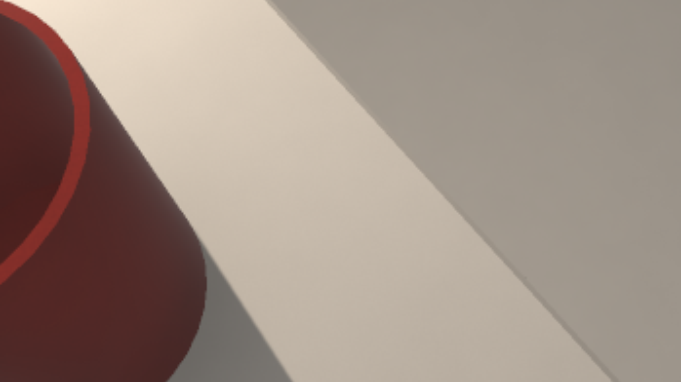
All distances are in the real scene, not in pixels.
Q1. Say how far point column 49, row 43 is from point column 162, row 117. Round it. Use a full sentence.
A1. The segment joining point column 49, row 43 and point column 162, row 117 has a length of 9 cm.

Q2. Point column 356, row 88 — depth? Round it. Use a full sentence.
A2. The depth of point column 356, row 88 is 136 cm.

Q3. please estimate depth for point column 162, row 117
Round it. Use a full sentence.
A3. The camera sees point column 162, row 117 at a depth of 27 cm.

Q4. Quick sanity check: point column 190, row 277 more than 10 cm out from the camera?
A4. Yes

